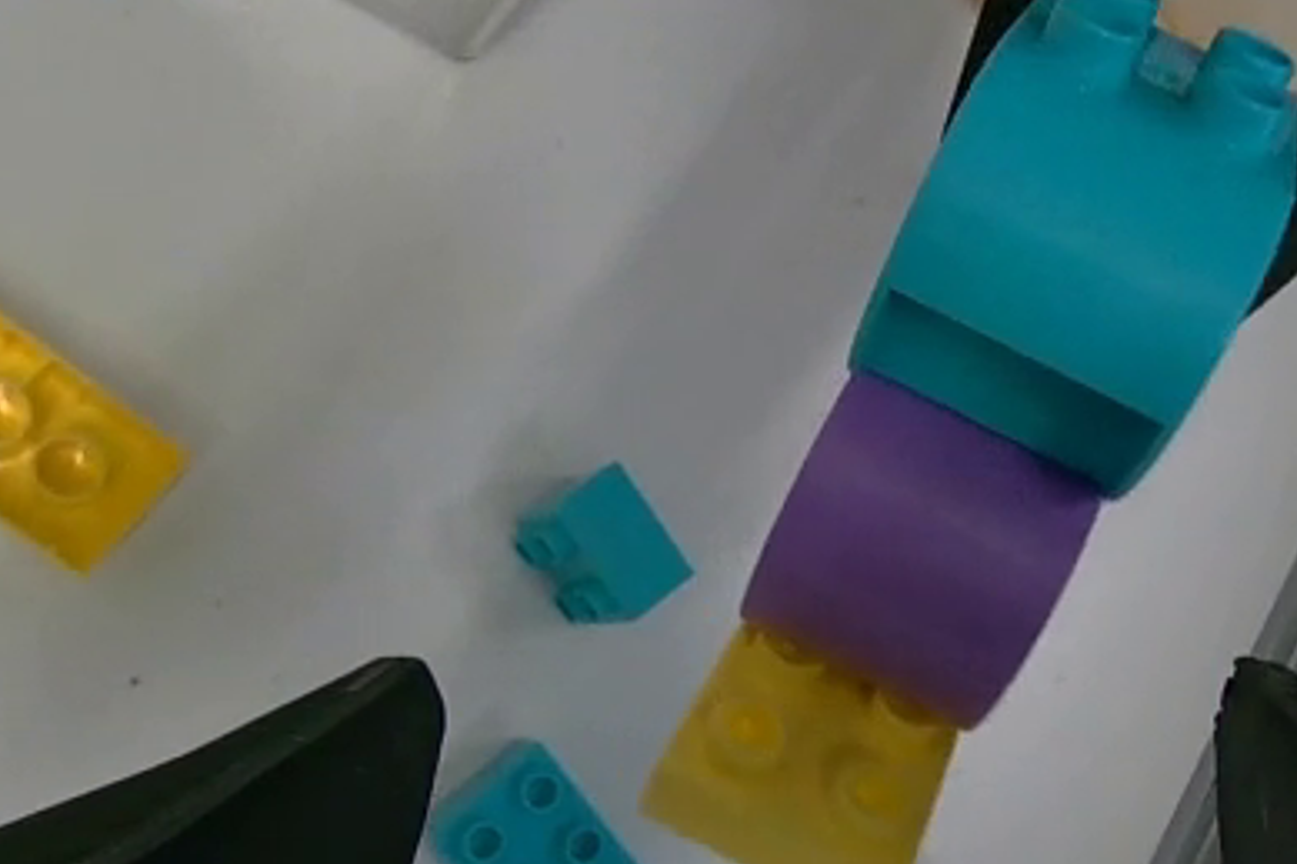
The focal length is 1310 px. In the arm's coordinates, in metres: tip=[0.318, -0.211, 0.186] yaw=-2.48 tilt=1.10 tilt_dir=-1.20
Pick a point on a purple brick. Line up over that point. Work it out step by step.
Purple brick: pixel (921, 552)
Going straight down, the gripper lands at: (772, 703)
Error right in the image ≈ 0.006 m
Error up in the image ≈ 0.016 m
Image right, in the arm's axes = (cos(yaw), sin(yaw)) = (cos(-2.48), sin(-2.48)) = (-0.789, -0.614)
Image up, in the arm's axes = (-sin(yaw), cos(yaw)) = (0.614, -0.789)
Move = error right * image right + error up * image up = 0.006 * (-0.789, -0.614) + 0.016 * (0.614, -0.789) = (0.005, -0.016) m
Goal = tip + move = (0.318, -0.211) + (0.005, -0.016) = (0.323, -0.227) m
Length of the move = sqrt(0.005^2 + (-0.016)^2) = 0.017 m
Lined up already (within 0.02 m)? 0.017 < 0.02, so yes
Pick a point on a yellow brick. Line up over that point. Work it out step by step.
Yellow brick: pixel (795, 768)
Going straight down, the gripper lands at: (772, 703)
Error right in the image ≈ 0.002 m
Error up in the image ≈ -0.008 m
Image right, in the arm's axes = (cos(yaw), sin(yaw)) = (cos(-2.48), sin(-2.48)) = (-0.789, -0.614)
Image up, in the arm's axes = (-sin(yaw), cos(yaw)) = (0.614, -0.789)
Move = error right * image right + error up * image up = 0.002 * (-0.789, -0.614) + (-0.008) * (0.614, -0.789) = (-0.006, 0.005) m
Goal = tip + move = (0.318, -0.211) + (-0.006, 0.005) = (0.312, -0.206) m
Length of the move = sqrt((-0.006)^2 + 0.005^2) = 0.008 m
Lined up already (within 0.02 m)? 0.008 < 0.02, so yes
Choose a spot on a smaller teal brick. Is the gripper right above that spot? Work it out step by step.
Smaller teal brick: pixel (521, 835)
Going straight down, the gripper lands at: (772, 703)
Error right in the image ≈ 0.014 m (as if seen from straight overhead; perspective puts the point's pixel left of the landing spot)
Error up in the image ≈ -0.026 m
Image right, in the arm's axes = (cos(yaw), sin(yaw)) = (cos(-2.48), sin(-2.48)) = (-0.789, -0.614)
Image up, in the arm's axes = (-sin(yaw), cos(yaw)) = (0.614, -0.789)
Move = error right * image right + error up * image up = 0.014 * (-0.789, -0.614) + (-0.026) * (0.614, -0.789) = (-0.027, 0.012) m
Goal = tip + move = (0.318, -0.211) + (-0.027, 0.012) = (0.291, -0.199) m
Length of the move = sqrt((-0.027)^2 + 0.012^2) = 0.030 m
Lined up (within 0.02 m)? 0.030 >= 0.02, so no
